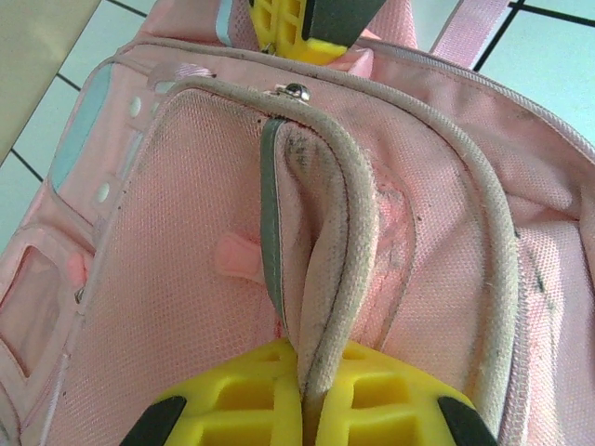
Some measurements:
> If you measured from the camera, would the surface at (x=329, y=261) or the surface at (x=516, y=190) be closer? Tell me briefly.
Going with the surface at (x=329, y=261).
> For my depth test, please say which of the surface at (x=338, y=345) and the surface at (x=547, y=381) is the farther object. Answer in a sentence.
The more distant is the surface at (x=547, y=381).
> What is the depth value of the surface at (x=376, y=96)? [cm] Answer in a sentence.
The camera is 12.4 cm from the surface at (x=376, y=96).
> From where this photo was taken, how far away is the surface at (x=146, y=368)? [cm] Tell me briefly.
12.8 cm or so.
